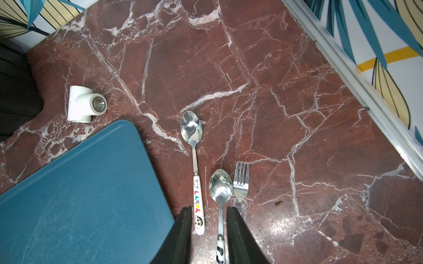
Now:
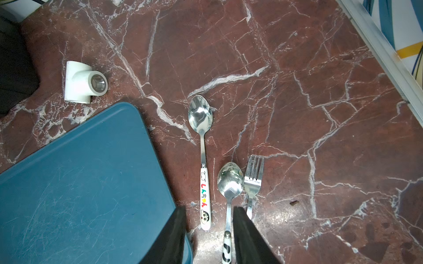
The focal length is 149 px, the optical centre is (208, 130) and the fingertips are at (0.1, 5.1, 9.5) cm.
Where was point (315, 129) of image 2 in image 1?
[292, 135]
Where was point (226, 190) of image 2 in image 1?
[217, 195]
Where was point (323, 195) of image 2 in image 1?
[304, 194]
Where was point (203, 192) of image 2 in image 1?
[196, 199]
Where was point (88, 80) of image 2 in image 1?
[90, 102]
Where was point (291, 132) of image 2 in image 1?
[271, 139]
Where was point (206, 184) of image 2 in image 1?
[198, 191]
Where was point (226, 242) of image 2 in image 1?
[219, 245]
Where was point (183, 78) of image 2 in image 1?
[175, 96]
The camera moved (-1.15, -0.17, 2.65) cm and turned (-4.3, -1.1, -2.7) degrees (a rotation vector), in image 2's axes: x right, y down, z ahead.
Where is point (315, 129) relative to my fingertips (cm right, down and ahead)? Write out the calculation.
Match in image 1: (292, 135)
Lens distortion: small
With the camera's turn undone = (292, 135) rotated by (4.3, 1.1, 2.7) degrees = (296, 128)
Disparity in x = 296 − 315 = -19 px
Pixels from centre = 296 − 208 = 88 px
Depth = (focal length × move right − pixels from centre × move ahead) ÷ disparity = (149 × (-1.15) − 88 × 2.65) ÷ (-19) = (-171.35 − 233.2) ÷ (-19) = -404.55 ÷ (-19) = 21.3 cm
Right of the camera = (x − centre x) × depth ÷ focal length = (315 − 208) × 21.3 ÷ 149 = 15.3 cm
Down from the camera = (y − centre y) × depth ÷ focal length = (129 − 130) × 21.3 ÷ 149 = -0.1 cm
Offset = (right, down, depth) − fingertips = (15.3, -0.1, 21.3) − (0.1, 5.1, 9.5) = (15.2, -5.2, 11.8) cm
Would the fingertips close on that exact spot? no
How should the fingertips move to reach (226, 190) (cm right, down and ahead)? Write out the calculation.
Match in image 1: (217, 195)
Lens distortion: small
With the camera's turn undone = (217, 195) rotated by (4.3, 1.1, 2.7) degrees = (217, 183)
Disparity in x = 217 − 226 = -9 px, too small to triangulate
Depth by eye ≈ 20.0 cm
Right of the camera ≈ 2.4 cm
Down from the camera ≈ 7.5 cm
Offset = (right, down, depth) − fingertips = (2.4, 7.5, 20.0) − (0.1, 5.1, 9.5) = (2.3, 2.4, 10.5) cm
Would the fingertips close on that exact spot? no
